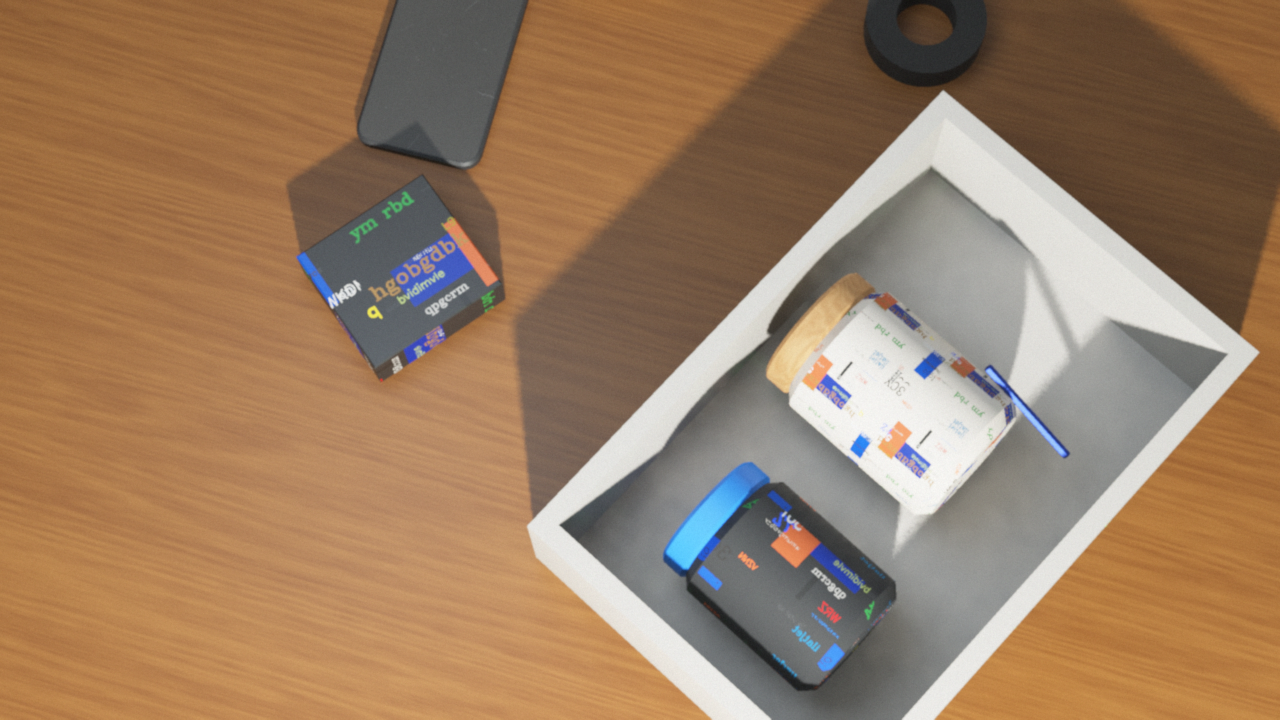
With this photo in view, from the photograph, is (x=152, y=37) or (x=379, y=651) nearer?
(x=379, y=651)

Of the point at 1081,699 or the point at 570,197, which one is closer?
the point at 1081,699

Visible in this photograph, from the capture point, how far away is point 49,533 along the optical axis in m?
1.180

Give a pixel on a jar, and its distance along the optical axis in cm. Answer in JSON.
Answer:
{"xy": [779, 576], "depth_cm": 109.4}

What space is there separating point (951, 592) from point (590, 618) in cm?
18.0

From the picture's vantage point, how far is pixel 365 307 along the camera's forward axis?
118.1 cm

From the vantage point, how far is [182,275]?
1216mm

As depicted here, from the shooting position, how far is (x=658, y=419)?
111.4 cm

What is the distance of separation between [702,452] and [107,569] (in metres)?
0.306

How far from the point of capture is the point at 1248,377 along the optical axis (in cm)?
119.3

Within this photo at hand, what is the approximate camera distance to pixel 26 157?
4.054 feet

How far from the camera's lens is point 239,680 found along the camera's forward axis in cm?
115.8

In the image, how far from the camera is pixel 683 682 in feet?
3.676

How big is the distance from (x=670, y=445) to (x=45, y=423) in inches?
12.63

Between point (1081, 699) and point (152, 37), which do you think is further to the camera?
point (152, 37)

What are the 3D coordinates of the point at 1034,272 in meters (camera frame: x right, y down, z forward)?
(0.204, -0.045, 1.207)

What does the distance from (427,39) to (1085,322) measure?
1.237 ft

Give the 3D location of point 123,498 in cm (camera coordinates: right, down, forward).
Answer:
(-26.2, 7.0, 118.4)
